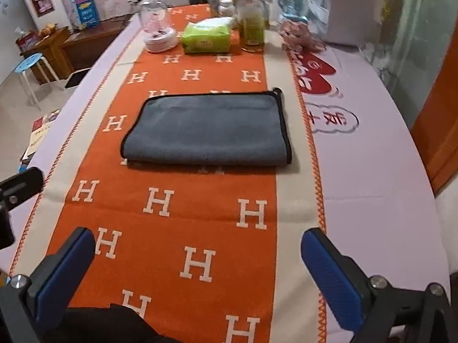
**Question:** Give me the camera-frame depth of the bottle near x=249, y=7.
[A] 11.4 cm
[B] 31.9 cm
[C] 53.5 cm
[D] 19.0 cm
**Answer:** [C] 53.5 cm

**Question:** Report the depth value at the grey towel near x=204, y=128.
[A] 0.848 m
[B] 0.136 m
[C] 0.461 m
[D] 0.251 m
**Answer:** [C] 0.461 m

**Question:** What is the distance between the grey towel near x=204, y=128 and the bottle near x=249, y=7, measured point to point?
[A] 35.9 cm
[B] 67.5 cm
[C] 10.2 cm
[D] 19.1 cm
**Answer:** [A] 35.9 cm

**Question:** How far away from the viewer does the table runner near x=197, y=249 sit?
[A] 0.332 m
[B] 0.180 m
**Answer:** [A] 0.332 m

